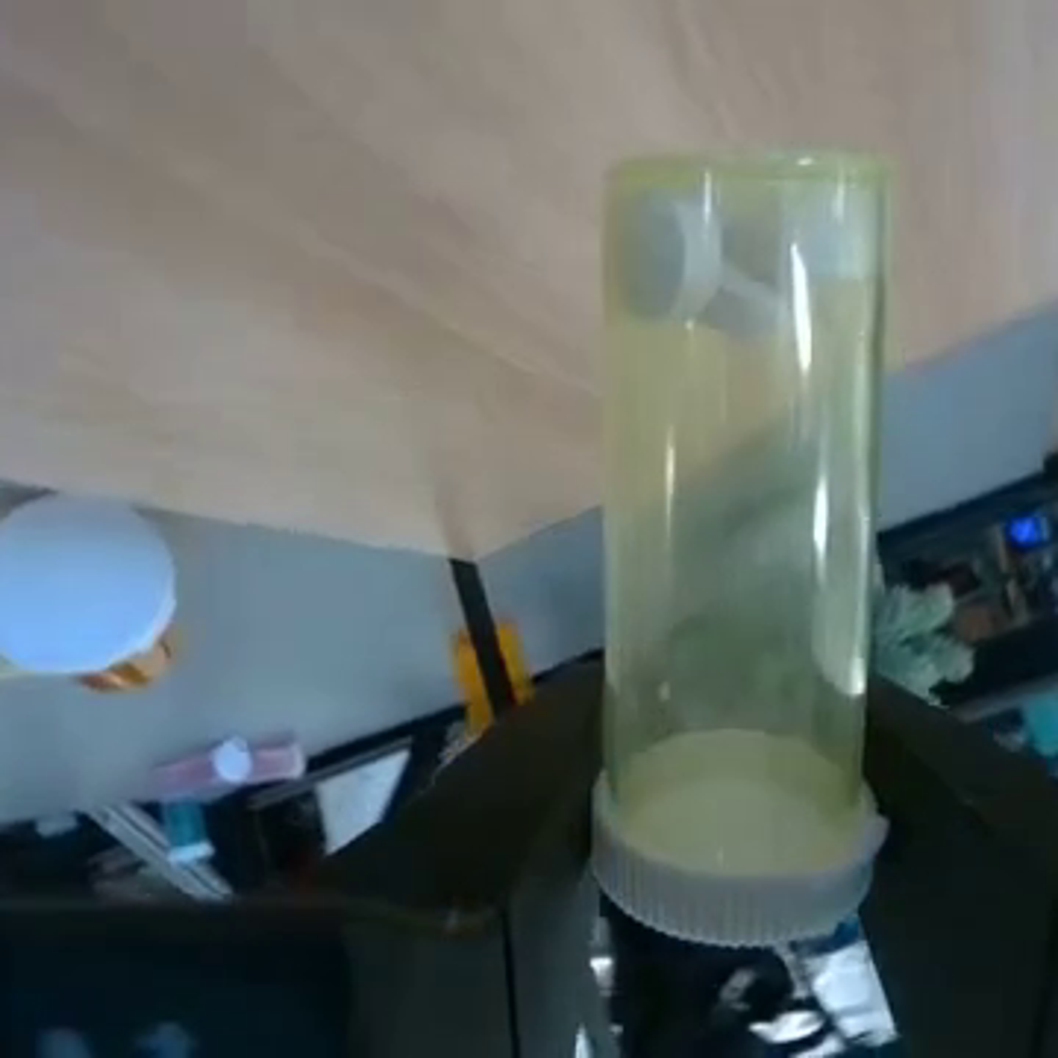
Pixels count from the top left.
How long is the yellowish bottle please?
A. 2.2 cm
B. 10.5 cm
C. 6.3 cm
D. 3.7 cm
C

need width of the yellowish bottle
A. 2.3 cm
B. 3.4 cm
A

What's the camera's distance to the yellowish bottle?
A. 3.5 cm
B. 7.6 cm
B

